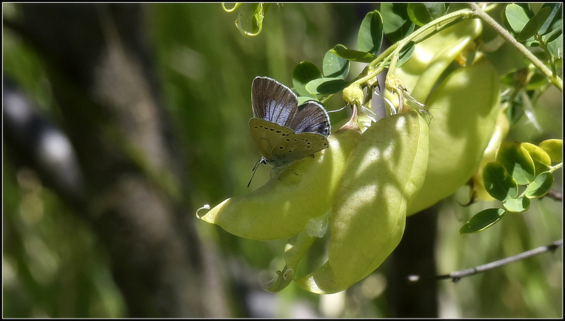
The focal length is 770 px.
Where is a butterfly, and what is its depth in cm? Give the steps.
Pixel: (286, 124)
Edges: (253, 80), (312, 156)
Span in the image = √((312 - 253)² + (156 - 80)²) = 96 px
Actual span ≈ 2.8 cm
Depth = focal length · actual span / span in the image = 770 · 2.8 / 96 = 22.5 cm
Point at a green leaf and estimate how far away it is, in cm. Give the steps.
Pixel: (483, 220)
Edges: (459, 232), (504, 210)
Span in the image = √((504 - 459)² + (232 - 210)²) = 50 px
Actual span ≈ 1.5 cm
Depth = focal length · actual span / span in the image = 770 · 1.5 / 50 = 23.1 cm
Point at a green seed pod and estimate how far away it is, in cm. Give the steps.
Pixel: (373, 200)
Edges: (330, 291), (414, 111)
Span in the image = √((414 - 330)² + (291 - 111)²) = 199 px
Actual span ≈ 5.4 cm
Depth = focal length · actual span / span in the image = 770 · 5.4 / 199 = 20.9 cm
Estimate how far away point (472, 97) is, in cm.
23.8
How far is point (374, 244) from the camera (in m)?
0.208
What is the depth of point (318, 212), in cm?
21.9
